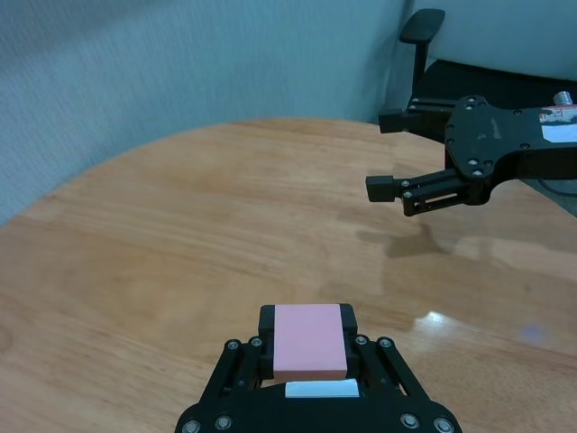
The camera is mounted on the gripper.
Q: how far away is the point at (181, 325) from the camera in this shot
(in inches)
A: Roughly 10.5 inches from the viewpoint.
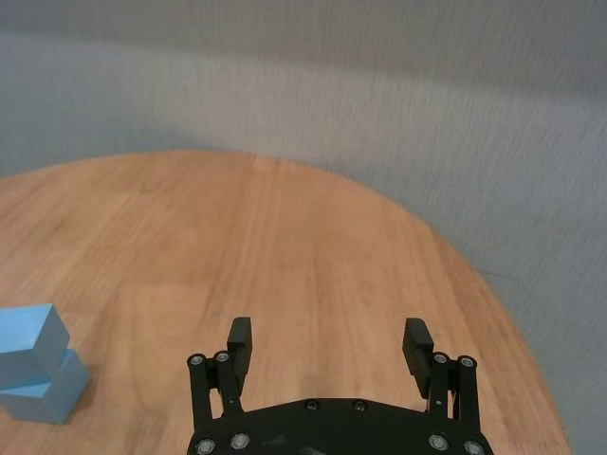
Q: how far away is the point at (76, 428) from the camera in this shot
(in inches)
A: Roughly 8.3 inches from the viewpoint.
